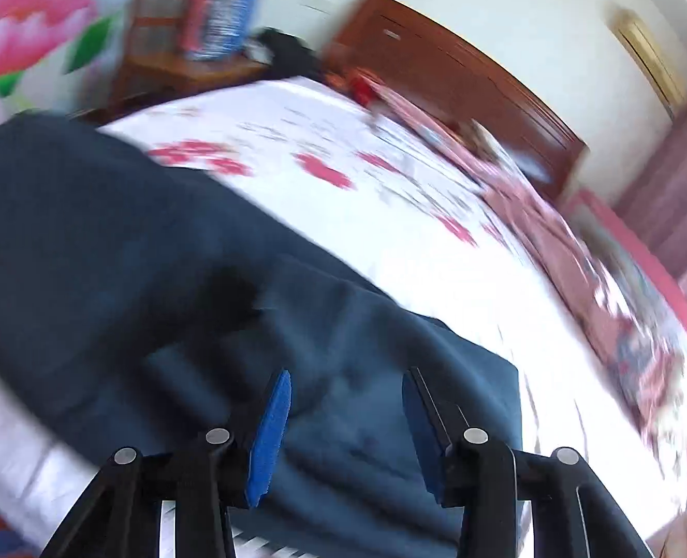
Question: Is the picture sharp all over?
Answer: No, it looks soft and blurry in places, especially toward the edges.

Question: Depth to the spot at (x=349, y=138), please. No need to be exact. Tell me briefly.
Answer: Depth: 29 in.

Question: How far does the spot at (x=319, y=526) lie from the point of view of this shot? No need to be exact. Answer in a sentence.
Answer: It's 5 in away.

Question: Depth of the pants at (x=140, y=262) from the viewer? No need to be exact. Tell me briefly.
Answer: Around 7 in.

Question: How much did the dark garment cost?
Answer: The photo can't tell us what the dark garment cost.

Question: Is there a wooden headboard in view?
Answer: Yes, a brown wooden headboard stands at the far end of the bed.

